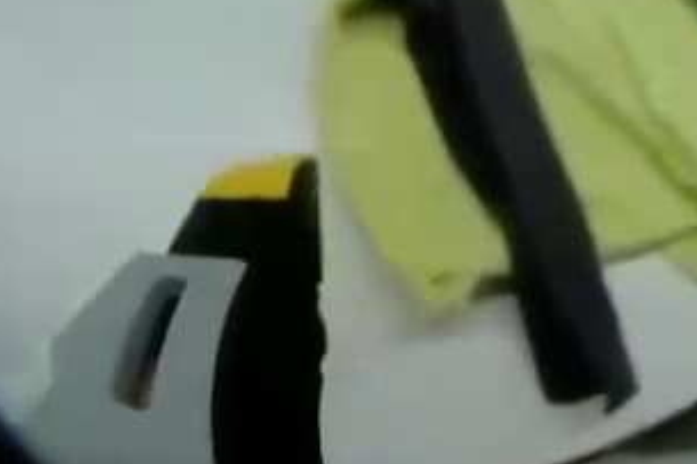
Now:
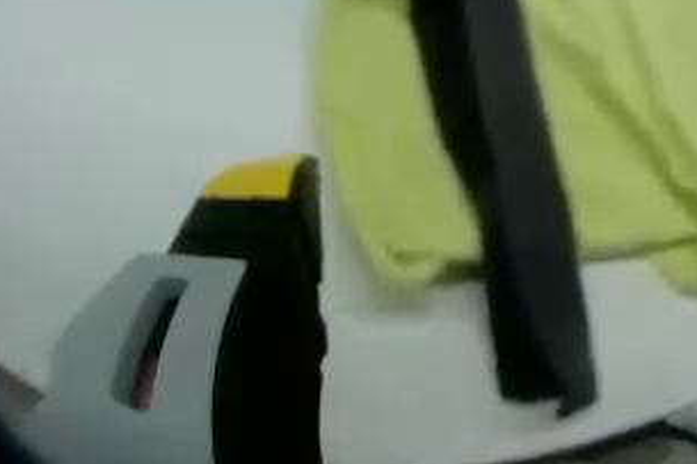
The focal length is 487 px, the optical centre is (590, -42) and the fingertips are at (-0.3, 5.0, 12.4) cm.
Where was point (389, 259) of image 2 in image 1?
[425, 281]
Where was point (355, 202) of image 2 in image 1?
[379, 228]
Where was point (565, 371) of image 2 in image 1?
[604, 369]
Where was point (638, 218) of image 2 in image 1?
[649, 218]
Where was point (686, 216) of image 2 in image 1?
[693, 210]
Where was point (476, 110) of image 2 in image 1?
[483, 132]
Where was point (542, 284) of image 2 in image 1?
[572, 290]
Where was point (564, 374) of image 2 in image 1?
[604, 372]
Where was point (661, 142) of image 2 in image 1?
[660, 145]
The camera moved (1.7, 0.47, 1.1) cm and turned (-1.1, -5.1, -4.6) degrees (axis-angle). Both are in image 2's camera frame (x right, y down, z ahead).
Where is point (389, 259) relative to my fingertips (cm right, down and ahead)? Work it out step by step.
Match in image 1: (425, 281)
Lens distortion: significant, but it mostly cancels in the depth
With the camera's turn undone = (425, 281) rotated by (1.1, 5.1, 4.6) degrees = (450, 247)
Shift in x = 450 - 389 = 61 px
Pixels from centre = 450 - 590 = -140 px
Depth = (focal length * move right - pixels from centre * move ahead) / shift = (487 * 1.7 - (-140) * 1.1) / 61 = (827.9 - (-154)) / 61 = 981.9 / 61 = 16.1 cm
Right of the camera ~ -8.4 cm
Down from the camera ~ 12.5 cm
Offset = (right, down, depth) - fingertips = (-8.4, 12.5, 16.1) - (-0.3, 5.0, 12.4) = (-8.1, 7.5, 3.7) cm
If I closed now, would that point be between the fingertips? no
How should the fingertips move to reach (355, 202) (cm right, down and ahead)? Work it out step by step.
Match in image 1: (379, 228)
Lens distortion: significant, but it mostly cancels in the depth
With the camera's turn undone = (379, 228) rotated by (1.1, 5.1, 4.6) degrees = (411, 192)
Shift in x = 411 - 355 = 56 px
Pixels from centre = 411 - 590 = -179 px
Depth = (focal length * move right - pixels from centre * move ahead) / shift = (487 * 1.7 - (-179) * 1.1) / 56 = (827.9 - (-196.9)) / 56 = 1024.8 / 56 = 18.3 cm
Right of the camera ~ -10.8 cm
Down from the camera ~ 11.2 cm
Offset = (right, down, depth) - fingertips = (-10.8, 11.2, 18.3) - (-0.3, 5.0, 12.4) = (-10.5, 6.2, 5.9) cm
If I closed now, would that point be between the fingertips? no
